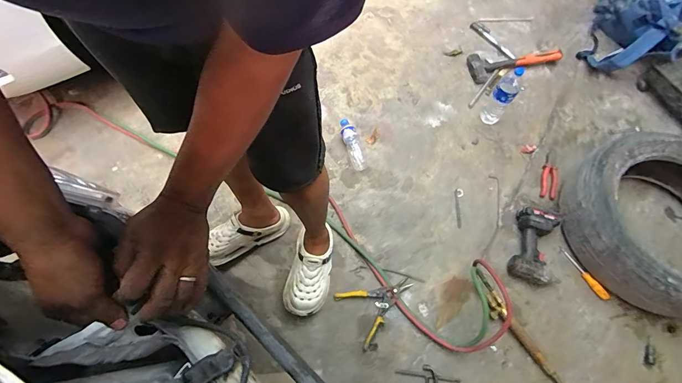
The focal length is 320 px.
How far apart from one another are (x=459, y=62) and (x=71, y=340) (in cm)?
147.9

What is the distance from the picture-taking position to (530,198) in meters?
1.135

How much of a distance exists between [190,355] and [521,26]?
1.731 meters

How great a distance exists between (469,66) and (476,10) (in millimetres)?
373

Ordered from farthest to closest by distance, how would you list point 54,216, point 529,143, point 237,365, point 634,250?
point 529,143 > point 634,250 > point 237,365 > point 54,216

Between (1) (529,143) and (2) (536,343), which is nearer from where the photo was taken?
(2) (536,343)

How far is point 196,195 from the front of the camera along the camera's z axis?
0.414 metres

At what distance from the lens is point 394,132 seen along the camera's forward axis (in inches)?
49.03

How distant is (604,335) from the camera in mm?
980

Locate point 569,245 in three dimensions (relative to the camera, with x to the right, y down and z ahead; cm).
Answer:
(75.5, 17.8, 107.1)

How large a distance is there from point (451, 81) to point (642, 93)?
0.790 meters

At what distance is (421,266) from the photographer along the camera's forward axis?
3.504ft

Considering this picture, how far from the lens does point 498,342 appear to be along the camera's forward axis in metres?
0.961

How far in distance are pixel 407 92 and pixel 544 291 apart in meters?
0.869

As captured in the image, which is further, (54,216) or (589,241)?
(589,241)

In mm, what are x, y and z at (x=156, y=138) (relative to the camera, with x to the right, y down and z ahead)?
(-712, -205, 1256)

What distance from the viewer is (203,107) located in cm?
37.9

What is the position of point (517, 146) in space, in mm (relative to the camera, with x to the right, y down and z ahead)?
(666, -170, 1223)

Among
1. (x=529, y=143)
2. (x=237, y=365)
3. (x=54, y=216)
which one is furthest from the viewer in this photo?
(x=529, y=143)

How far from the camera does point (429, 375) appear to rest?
929 millimetres

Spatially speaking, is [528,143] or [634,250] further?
[528,143]

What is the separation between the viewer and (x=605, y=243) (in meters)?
0.931

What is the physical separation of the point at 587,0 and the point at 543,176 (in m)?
0.979
